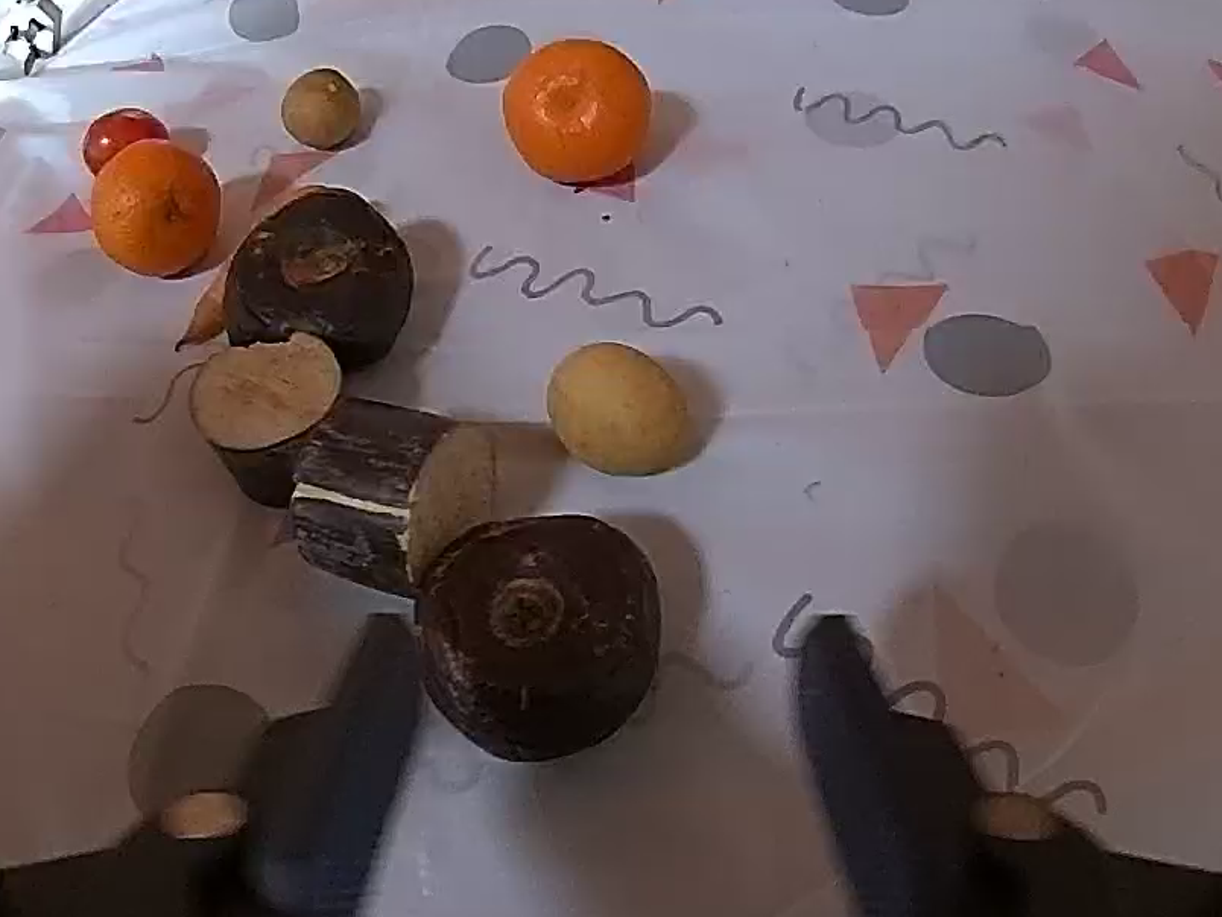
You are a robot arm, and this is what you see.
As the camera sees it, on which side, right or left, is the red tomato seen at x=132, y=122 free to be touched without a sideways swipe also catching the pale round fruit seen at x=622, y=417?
Left.
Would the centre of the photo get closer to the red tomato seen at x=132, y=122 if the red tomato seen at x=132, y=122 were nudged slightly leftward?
No.
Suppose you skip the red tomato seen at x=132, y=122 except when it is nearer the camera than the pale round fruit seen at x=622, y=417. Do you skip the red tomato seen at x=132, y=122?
Yes.
